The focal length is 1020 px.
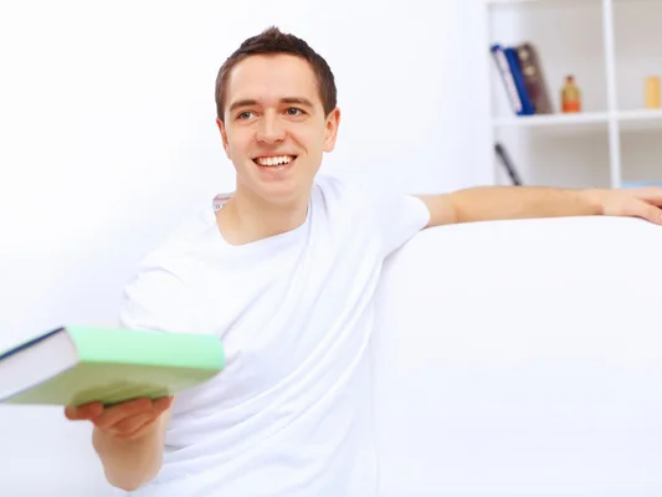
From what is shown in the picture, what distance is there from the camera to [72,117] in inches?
84.3

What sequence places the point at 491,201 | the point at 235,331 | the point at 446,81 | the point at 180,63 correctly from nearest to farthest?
1. the point at 235,331
2. the point at 491,201
3. the point at 180,63
4. the point at 446,81

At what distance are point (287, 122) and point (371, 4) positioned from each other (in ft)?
5.54

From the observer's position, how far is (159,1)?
2292 mm

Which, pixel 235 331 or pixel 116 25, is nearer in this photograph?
pixel 235 331

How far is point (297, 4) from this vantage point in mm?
2769

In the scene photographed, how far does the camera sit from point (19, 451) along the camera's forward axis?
204 cm

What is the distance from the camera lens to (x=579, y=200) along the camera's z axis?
1.94 meters

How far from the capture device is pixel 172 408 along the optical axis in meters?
1.61

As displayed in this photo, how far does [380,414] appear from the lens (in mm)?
1796

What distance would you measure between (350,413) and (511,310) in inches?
13.0

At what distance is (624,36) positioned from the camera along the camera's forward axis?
4077 mm

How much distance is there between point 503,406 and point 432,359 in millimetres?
145

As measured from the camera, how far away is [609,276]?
5.77 feet

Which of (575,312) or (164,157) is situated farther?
(164,157)

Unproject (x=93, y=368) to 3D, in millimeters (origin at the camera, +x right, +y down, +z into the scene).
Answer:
(-245, 124, 1061)

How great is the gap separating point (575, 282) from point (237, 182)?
606 millimetres

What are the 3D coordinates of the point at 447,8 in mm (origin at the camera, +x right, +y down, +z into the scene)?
(421, -866, 3681)

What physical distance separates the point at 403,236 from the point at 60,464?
32.4 inches

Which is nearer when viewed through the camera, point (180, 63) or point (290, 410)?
point (290, 410)

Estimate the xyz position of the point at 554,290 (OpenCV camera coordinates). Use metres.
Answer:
(0.39, 0.07, 1.77)

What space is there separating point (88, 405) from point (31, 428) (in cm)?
83

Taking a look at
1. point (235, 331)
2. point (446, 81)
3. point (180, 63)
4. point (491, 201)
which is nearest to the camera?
point (235, 331)
